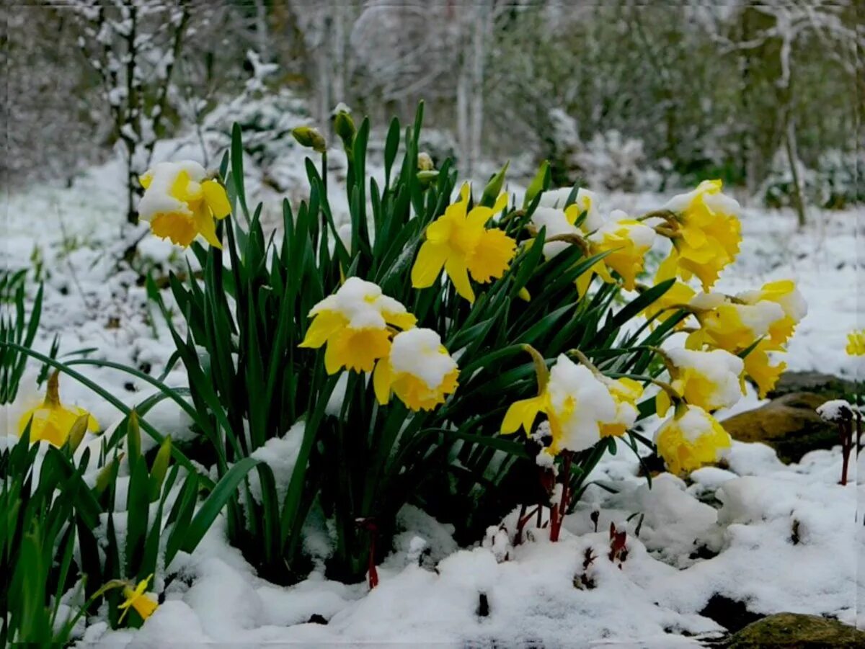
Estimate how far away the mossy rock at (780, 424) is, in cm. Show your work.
Edge pixels: (731, 437), (827, 399)
True size: about 20.3 cm
Size in pixels = sqrt((827 - 731)^2 + (437 - 399)^2) = 103 px
Focal length: about 810 px
Distance from the camera = focal length * true size / size in pixels = 810 * 20.3 / 103 = 159.6 cm
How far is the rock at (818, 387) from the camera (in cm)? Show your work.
Edge pixels: (775, 385), (856, 386)
True size: about 19.7 cm
Size in pixels = sqrt((856 - 775)^2 + (386 - 385)^2) = 81 px
Distance from the camera = focal length * true size / size in pixels = 810 * 19.7 / 81 = 197.0 cm
